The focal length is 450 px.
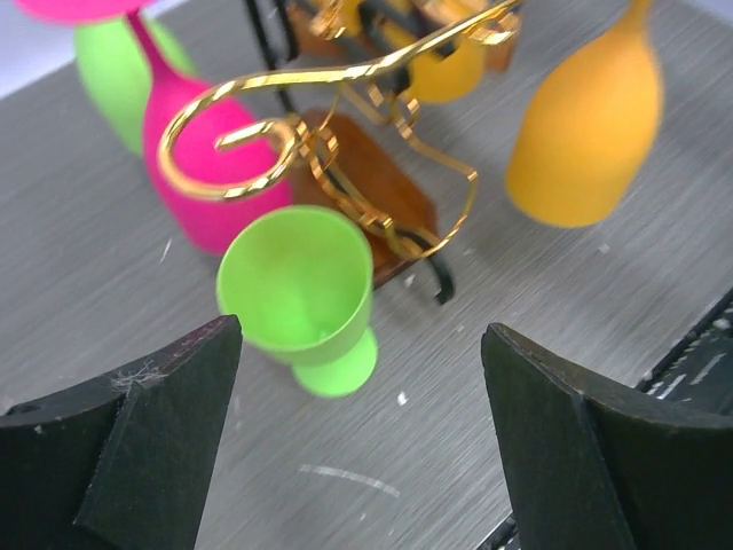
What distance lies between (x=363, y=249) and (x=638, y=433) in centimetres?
18.8

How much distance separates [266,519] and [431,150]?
14.70 inches

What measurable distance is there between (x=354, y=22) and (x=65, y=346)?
37.3 cm

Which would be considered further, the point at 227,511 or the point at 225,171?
the point at 227,511

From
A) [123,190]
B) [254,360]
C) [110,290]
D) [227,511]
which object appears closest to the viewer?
[227,511]

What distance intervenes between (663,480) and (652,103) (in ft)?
0.815

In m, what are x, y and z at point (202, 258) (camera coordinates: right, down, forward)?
(-0.160, -0.018, 0.436)

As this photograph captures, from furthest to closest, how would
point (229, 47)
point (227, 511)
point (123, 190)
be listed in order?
point (229, 47) > point (123, 190) > point (227, 511)

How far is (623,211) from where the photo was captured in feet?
1.413

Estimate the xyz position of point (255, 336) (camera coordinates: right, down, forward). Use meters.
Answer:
(-0.062, 0.033, 0.250)

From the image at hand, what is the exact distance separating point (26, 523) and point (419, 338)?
1.127ft

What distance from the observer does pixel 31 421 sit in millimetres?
61

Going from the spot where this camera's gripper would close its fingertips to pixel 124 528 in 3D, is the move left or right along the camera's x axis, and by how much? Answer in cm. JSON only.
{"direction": "left", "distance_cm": 4.1}

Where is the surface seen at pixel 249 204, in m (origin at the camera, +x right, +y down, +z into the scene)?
(-0.073, -0.045, 0.278)

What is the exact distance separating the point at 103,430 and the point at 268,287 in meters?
0.214

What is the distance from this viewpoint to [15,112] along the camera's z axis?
1.756 ft

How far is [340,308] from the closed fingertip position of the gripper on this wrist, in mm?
171

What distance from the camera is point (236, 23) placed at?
58.2 cm

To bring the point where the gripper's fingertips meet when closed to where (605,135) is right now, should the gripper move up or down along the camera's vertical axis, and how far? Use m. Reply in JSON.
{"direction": "up", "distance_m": 0.096}

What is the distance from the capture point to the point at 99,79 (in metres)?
0.311

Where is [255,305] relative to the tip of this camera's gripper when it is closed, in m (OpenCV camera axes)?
(-0.065, 0.000, 0.124)

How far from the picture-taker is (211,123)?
243mm

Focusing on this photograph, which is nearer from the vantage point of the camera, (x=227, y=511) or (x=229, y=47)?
(x=227, y=511)

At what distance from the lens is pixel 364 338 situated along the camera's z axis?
386mm

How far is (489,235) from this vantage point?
0.428 metres

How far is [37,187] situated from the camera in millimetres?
485

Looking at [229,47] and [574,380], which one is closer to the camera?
[574,380]
